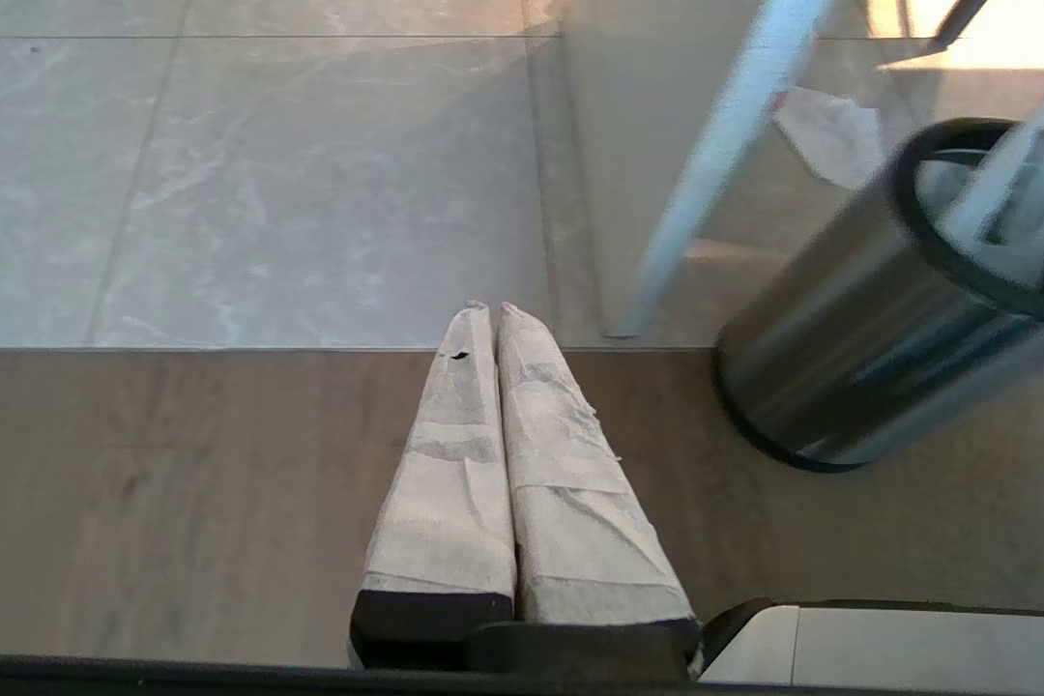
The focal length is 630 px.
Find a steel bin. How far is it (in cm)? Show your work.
Pixel: (857, 359)
Endpoints: (838, 213), (954, 416)
Apparent span = √((954 - 838)² + (416 - 213)²) = 234 px
Real span ≈ 22.3 cm
Distance from the camera = focal length · real span / apparent span = 630 · 22.3 / 234 = 60.0 cm
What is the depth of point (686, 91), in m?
0.543
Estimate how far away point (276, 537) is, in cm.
70.6
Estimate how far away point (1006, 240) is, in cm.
52.3
